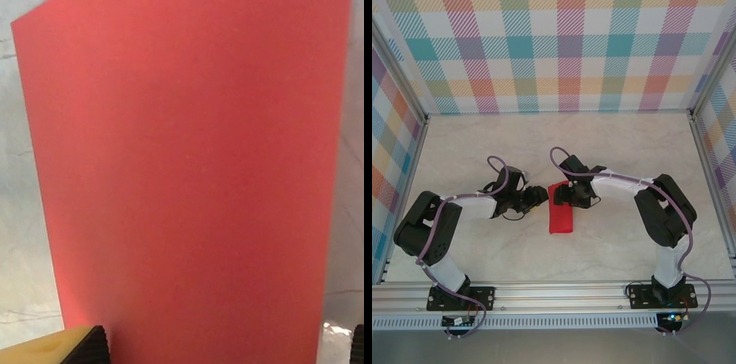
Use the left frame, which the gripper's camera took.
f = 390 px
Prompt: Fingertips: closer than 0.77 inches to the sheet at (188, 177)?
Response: No.

